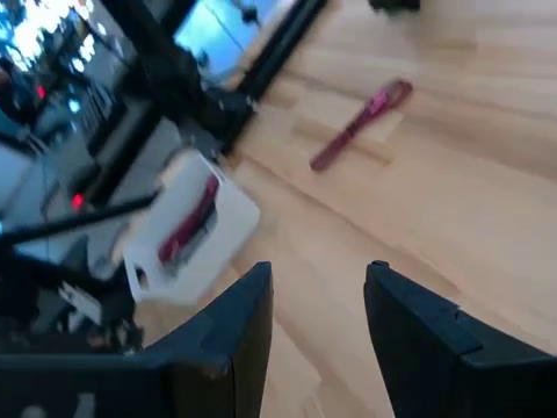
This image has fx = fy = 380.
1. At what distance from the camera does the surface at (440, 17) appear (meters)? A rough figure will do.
0.45 meters
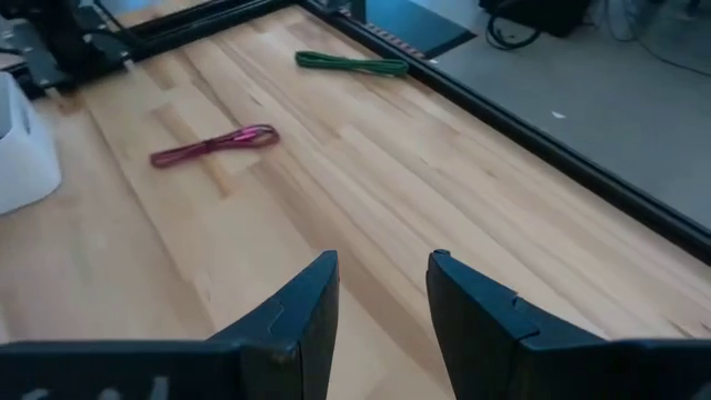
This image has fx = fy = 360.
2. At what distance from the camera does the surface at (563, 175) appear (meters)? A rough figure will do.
0.41 meters
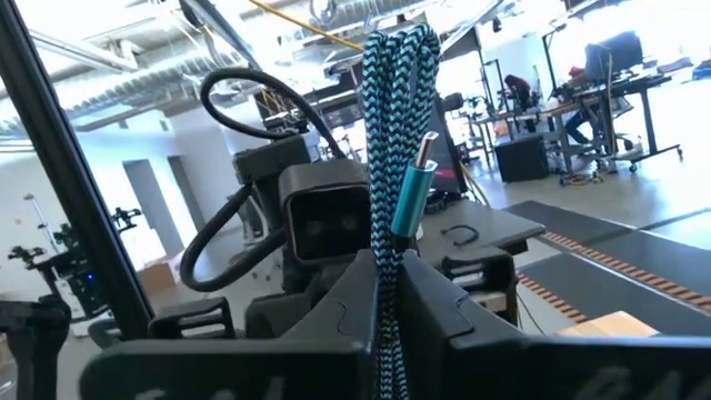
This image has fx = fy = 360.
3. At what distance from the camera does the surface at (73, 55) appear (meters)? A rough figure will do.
3.33 meters
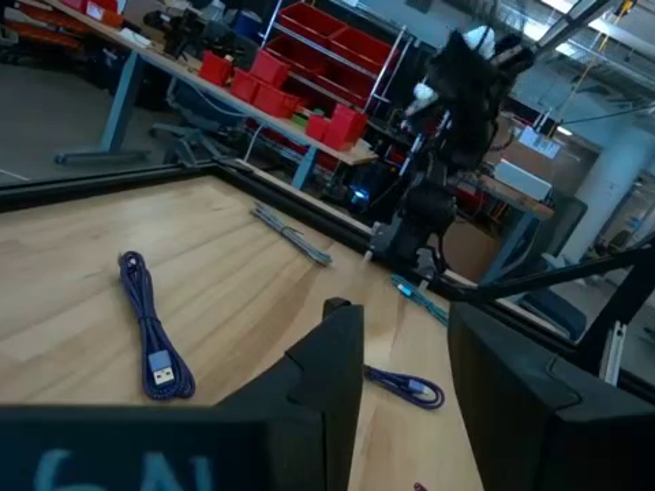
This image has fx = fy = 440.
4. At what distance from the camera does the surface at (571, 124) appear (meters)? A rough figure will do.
5.02 meters
